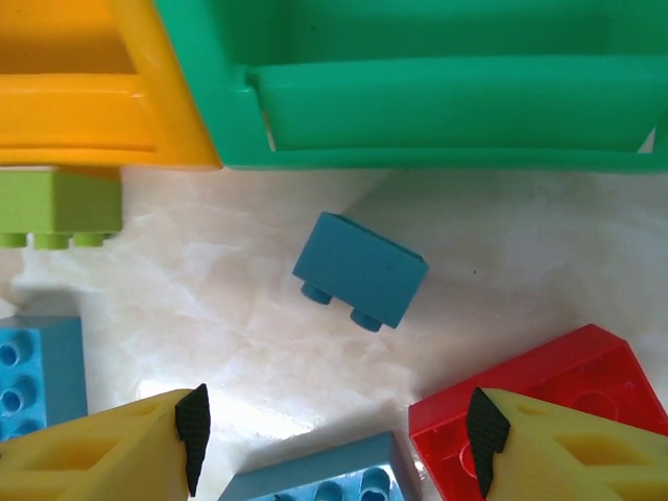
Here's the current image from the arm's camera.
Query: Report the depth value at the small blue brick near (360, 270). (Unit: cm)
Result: 10.8 cm.
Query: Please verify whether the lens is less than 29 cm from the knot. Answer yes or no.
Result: There isn't a knot in this view.
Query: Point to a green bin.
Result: (439, 94)
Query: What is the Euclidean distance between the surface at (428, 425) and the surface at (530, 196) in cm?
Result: 7.7 cm.
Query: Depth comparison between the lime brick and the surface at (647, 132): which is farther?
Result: The lime brick.
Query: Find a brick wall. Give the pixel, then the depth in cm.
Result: I can't tell, because I don't see any brick wall.
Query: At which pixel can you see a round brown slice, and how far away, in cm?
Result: I'd need a view that shows the round brown slice, and this one doesn't.
